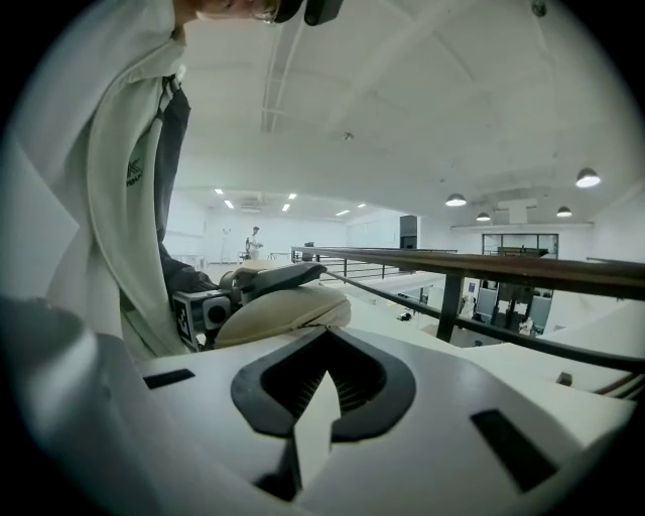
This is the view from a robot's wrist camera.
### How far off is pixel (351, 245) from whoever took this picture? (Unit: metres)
Around 6.914 metres.

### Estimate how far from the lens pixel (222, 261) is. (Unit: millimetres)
Around 5317 millimetres.

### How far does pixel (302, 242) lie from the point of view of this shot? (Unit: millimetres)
Around 6257 millimetres.

